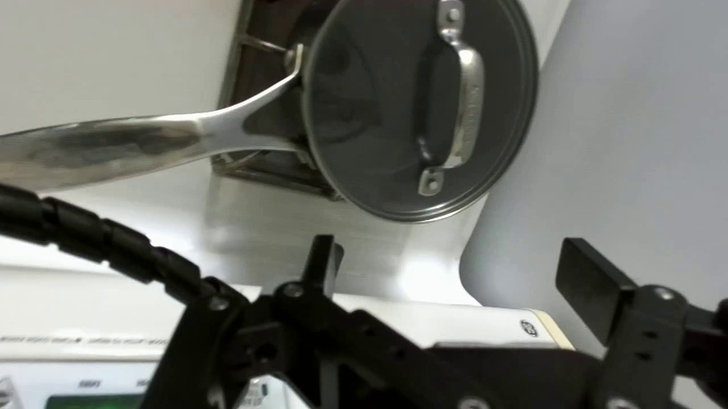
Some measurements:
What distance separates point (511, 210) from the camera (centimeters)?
46.6 cm.
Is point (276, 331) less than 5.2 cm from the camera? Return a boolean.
False
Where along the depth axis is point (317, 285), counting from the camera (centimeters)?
12.3 cm.
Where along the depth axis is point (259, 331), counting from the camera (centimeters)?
11.1 cm.
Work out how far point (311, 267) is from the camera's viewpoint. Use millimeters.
130 mm.
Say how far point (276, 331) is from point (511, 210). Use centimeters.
40.0 cm.
